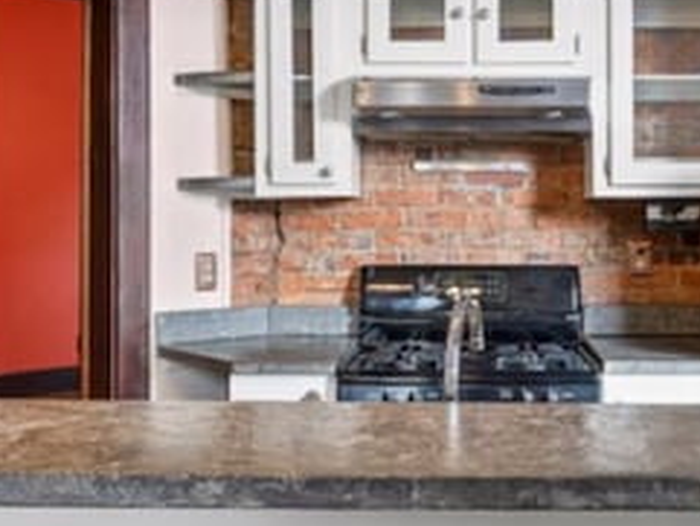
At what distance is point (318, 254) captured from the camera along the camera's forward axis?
137 inches

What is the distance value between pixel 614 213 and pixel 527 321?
483mm

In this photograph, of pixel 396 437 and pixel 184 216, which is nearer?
pixel 396 437

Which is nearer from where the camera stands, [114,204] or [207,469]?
[207,469]

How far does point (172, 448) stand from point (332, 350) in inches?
79.8

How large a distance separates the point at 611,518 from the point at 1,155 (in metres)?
4.73

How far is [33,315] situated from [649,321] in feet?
11.4

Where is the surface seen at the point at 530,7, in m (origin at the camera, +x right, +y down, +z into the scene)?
(0.56, -0.79, 3.07)

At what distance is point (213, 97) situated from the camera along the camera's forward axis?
11.2ft

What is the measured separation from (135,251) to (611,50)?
1.60 metres

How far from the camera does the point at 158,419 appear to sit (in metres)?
1.27

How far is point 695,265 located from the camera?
3313 mm

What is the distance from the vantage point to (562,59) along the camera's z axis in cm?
303

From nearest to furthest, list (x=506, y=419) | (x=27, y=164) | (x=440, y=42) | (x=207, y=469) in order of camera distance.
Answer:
1. (x=207, y=469)
2. (x=506, y=419)
3. (x=440, y=42)
4. (x=27, y=164)

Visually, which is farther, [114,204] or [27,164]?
[27,164]

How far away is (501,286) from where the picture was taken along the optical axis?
3.30m

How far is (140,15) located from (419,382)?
147cm

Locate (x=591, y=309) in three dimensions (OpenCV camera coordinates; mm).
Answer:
(809, 155, 3336)

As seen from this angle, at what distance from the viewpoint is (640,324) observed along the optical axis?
3322 millimetres

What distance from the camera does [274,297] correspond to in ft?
11.4

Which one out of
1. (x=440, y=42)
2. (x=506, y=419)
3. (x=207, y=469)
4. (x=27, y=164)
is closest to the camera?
(x=207, y=469)

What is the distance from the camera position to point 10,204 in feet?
17.8

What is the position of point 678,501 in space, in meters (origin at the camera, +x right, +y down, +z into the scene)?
(0.31, 0.22, 0.94)
